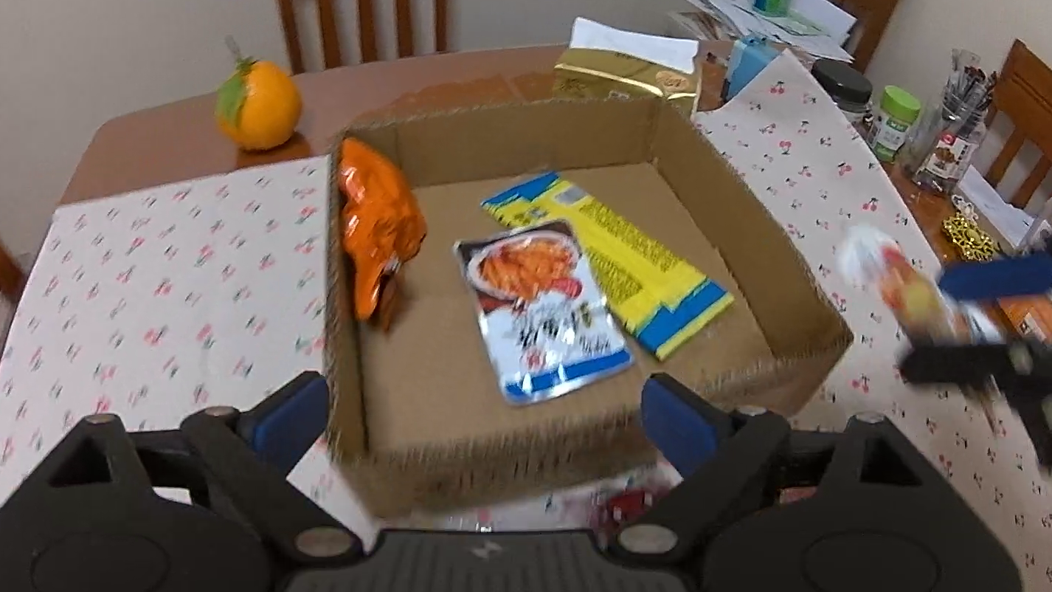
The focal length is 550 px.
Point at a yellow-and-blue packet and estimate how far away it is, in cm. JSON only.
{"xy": [631, 270], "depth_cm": 32.4}
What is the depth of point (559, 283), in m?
0.32
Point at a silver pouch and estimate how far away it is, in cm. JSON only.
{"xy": [544, 314], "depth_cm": 30.4}
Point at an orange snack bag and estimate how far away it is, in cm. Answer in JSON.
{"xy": [378, 226], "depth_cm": 31.0}
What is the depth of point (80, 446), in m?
0.07
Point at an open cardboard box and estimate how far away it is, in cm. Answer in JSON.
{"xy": [749, 195], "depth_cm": 31.1}
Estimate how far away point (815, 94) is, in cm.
45.2
